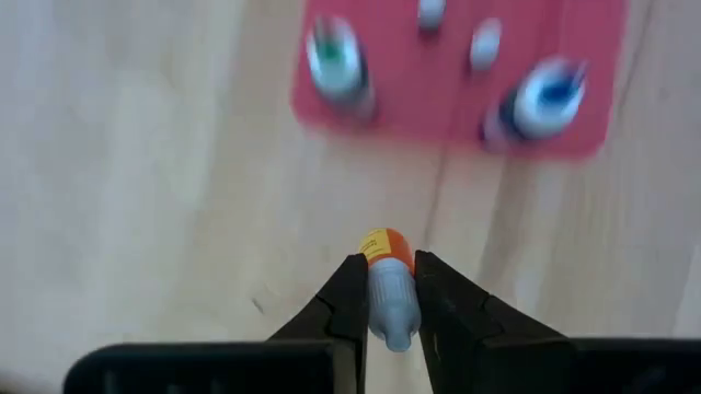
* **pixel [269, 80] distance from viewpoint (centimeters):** 28.5
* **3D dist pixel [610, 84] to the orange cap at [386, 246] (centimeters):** 24.4
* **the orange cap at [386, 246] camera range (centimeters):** 11.0
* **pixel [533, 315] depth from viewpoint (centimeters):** 26.5
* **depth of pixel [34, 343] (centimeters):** 32.5
